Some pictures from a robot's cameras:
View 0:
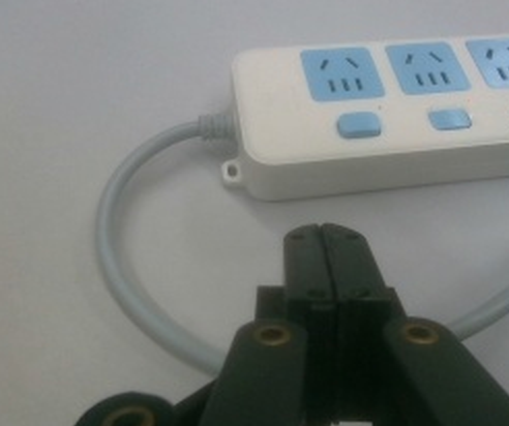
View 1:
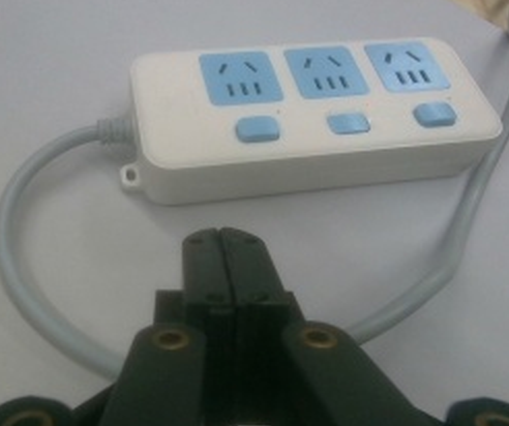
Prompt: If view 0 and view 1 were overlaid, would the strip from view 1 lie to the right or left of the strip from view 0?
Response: left

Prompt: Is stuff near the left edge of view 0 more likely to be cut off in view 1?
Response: yes

